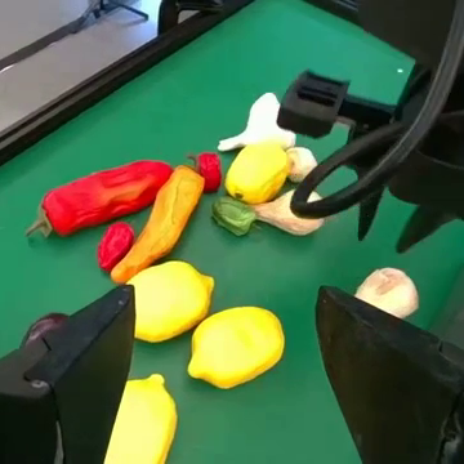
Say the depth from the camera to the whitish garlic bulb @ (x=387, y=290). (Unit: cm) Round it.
Maybe 31 centimetres.
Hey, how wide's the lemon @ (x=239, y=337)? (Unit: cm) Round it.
Approximately 5 centimetres.
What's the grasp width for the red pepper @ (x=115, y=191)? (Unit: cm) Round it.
About 4 centimetres across.
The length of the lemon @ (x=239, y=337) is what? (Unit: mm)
It measures roughly 65 millimetres.
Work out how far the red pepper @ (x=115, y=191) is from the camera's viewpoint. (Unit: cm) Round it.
Approximately 34 centimetres.
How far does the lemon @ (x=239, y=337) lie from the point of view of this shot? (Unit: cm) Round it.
Roughly 27 centimetres.
